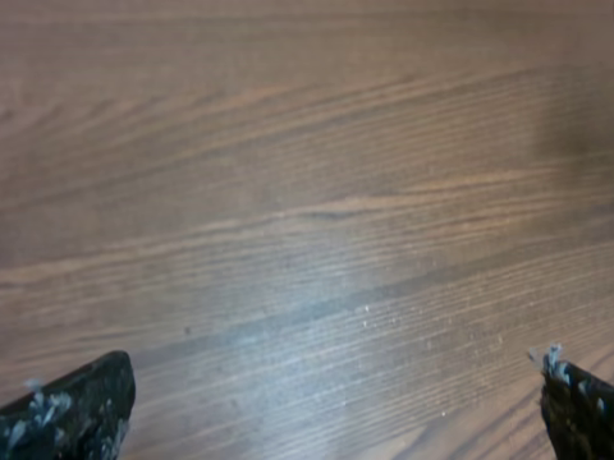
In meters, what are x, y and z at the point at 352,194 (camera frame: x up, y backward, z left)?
(0.027, -0.318, -0.035)

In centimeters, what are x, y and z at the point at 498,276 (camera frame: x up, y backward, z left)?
(-3.5, -30.3, -14.5)

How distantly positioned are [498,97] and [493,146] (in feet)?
0.227

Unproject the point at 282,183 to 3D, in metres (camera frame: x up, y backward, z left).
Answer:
(0.035, -0.313, 0.018)

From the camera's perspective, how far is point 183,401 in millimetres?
236

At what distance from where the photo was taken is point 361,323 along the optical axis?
10.66 inches

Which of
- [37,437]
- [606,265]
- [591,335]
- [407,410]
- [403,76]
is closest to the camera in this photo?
[37,437]

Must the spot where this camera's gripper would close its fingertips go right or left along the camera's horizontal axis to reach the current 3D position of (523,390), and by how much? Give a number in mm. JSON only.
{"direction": "right", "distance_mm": 137}

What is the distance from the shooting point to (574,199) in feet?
1.155

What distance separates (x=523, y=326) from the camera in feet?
0.940

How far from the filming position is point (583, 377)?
7.7 cm

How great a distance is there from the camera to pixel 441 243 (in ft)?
1.016

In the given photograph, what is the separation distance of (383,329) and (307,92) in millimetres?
211

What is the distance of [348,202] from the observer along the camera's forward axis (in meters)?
0.314

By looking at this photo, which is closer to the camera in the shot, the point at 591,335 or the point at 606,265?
the point at 591,335

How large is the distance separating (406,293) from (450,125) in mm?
176

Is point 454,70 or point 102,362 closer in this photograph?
point 102,362

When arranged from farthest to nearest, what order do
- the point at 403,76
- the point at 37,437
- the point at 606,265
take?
1. the point at 403,76
2. the point at 606,265
3. the point at 37,437

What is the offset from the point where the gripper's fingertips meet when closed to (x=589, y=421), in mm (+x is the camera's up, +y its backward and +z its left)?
(-3, 21, -45)

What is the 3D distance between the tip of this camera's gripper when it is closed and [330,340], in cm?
17.2

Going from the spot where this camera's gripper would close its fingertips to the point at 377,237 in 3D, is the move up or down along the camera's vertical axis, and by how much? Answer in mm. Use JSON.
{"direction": "up", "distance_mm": 29}

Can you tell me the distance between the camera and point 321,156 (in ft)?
1.085

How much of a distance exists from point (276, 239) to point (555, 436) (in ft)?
0.729

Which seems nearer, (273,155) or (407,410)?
(407,410)

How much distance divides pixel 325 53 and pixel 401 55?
78 mm

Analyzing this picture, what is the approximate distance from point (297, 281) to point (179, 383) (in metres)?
0.092

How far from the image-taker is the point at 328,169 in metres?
0.326
